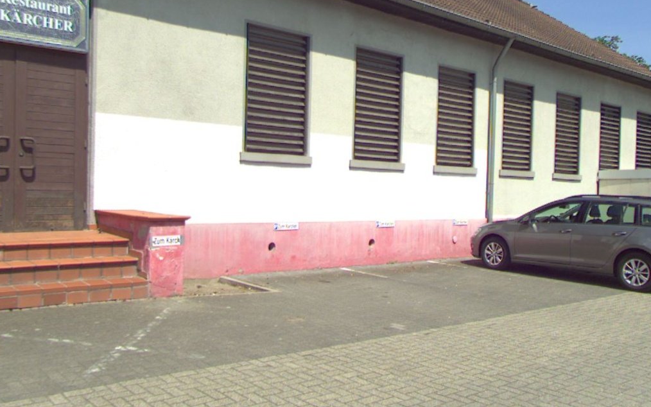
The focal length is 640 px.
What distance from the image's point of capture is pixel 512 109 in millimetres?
15473

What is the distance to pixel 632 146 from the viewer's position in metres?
19.5

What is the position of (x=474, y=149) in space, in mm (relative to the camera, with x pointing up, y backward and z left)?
(1167, -14333, -3312)

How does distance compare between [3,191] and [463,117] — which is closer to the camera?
[3,191]

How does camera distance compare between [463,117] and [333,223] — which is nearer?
[333,223]

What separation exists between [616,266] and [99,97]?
331 inches

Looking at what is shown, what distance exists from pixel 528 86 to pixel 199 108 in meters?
9.28

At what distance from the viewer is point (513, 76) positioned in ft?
50.0

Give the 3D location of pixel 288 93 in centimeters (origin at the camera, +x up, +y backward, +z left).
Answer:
(181, -1090, 63)

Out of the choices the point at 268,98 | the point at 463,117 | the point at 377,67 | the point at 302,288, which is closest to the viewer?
the point at 302,288

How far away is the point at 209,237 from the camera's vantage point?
9.84 m

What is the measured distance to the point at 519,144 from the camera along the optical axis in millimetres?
15758

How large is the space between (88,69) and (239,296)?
3.67m

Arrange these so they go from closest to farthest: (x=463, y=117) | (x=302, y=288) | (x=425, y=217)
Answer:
1. (x=302, y=288)
2. (x=425, y=217)
3. (x=463, y=117)

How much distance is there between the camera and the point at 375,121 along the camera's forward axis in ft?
40.9

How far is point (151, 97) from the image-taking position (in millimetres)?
9180

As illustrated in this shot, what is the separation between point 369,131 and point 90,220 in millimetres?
5628

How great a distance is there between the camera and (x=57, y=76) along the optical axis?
8.35 metres

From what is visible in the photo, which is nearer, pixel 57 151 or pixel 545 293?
pixel 57 151

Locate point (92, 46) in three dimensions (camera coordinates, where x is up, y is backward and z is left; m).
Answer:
(2.07, -8.64, 3.21)

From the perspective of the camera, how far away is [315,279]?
32.2 ft

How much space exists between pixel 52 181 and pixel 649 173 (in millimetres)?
15139

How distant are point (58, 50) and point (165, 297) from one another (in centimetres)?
357
